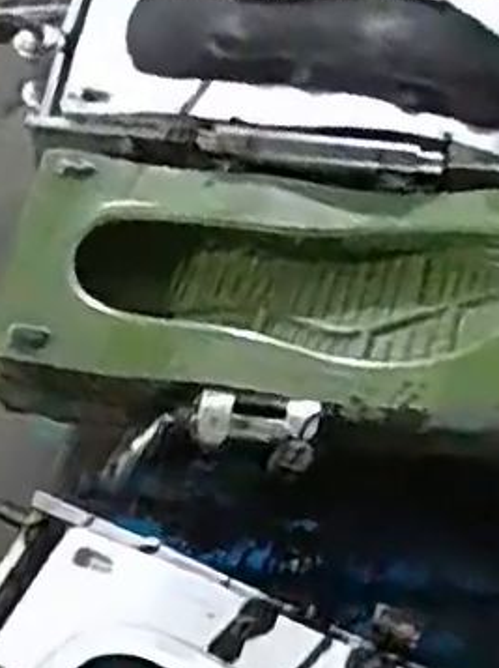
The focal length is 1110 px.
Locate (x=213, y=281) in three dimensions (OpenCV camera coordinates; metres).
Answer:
(-0.023, -0.034, 0.743)

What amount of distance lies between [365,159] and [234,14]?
0.560ft

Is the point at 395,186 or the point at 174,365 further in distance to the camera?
the point at 395,186

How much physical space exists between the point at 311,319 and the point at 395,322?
0.182ft

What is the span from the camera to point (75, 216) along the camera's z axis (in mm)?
730

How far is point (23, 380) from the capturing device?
669 mm

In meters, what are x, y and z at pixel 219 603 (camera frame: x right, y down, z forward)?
(-0.015, 0.137, 0.559)

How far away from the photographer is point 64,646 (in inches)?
21.66

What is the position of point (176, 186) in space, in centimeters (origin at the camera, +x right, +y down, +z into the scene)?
(-4.9, -9.9, 76.3)

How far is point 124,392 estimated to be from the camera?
2.162ft

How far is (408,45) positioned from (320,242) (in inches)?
6.92

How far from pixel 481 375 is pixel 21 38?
1.413 ft

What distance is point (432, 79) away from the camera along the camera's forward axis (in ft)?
2.637

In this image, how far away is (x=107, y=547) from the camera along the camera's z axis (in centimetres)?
58.6

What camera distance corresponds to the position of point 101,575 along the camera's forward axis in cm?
57.8

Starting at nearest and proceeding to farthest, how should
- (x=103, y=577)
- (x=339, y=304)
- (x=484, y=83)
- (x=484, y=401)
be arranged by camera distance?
(x=103, y=577)
(x=484, y=401)
(x=339, y=304)
(x=484, y=83)

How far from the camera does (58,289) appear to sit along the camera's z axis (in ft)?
2.315

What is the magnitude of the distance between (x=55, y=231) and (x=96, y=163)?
69 millimetres

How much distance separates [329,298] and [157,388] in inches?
5.55

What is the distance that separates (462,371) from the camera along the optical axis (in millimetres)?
652

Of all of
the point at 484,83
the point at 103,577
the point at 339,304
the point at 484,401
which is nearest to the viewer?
the point at 103,577

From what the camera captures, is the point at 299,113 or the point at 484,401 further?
the point at 299,113
